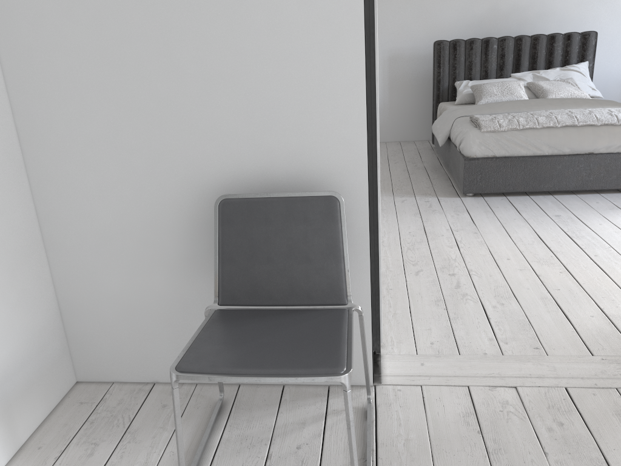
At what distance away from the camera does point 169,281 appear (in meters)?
1.98

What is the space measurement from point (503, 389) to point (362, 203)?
88cm

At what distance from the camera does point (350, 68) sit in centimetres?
166

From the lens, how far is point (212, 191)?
6.06 feet

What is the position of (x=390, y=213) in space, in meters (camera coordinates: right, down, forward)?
(0.60, -0.13, 3.99)

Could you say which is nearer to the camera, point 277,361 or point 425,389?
point 277,361

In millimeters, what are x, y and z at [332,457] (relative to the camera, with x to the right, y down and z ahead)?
(68, 717, 1706)

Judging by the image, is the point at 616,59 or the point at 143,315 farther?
the point at 616,59

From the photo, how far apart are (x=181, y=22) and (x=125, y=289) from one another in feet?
3.21

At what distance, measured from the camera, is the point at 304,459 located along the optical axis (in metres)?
1.70

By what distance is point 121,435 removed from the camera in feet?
6.09

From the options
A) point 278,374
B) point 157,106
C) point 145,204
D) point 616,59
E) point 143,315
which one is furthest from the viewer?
point 616,59

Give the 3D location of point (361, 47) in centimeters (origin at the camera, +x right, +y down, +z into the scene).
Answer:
(15, -56, 164)

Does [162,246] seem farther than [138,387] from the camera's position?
No

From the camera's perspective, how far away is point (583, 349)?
219 centimetres

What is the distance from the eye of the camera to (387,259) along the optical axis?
10.4 feet

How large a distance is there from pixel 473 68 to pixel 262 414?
4.97m

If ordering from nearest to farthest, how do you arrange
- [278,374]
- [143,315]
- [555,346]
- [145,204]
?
[278,374] → [145,204] → [143,315] → [555,346]

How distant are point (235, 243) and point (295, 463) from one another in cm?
72

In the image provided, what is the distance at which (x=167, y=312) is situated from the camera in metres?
2.03

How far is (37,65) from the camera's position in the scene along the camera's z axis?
1764 mm

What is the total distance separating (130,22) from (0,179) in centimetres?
67

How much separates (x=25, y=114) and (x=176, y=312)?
866 mm
